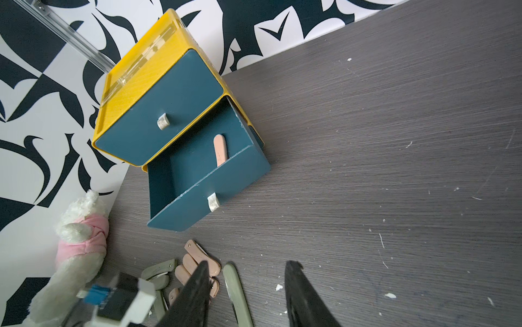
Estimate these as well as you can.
1. After a 0.39m push forward along its pointing axis, is the end effector still shy of the drawer located at (187, 90)?
No
2. what sideways move puts the gripper in line with the drawer located at (187, 90)?
0.088m to the left
3. Am I supposed to move up or down in my camera frame to point at the drawer located at (187, 90)?
Up
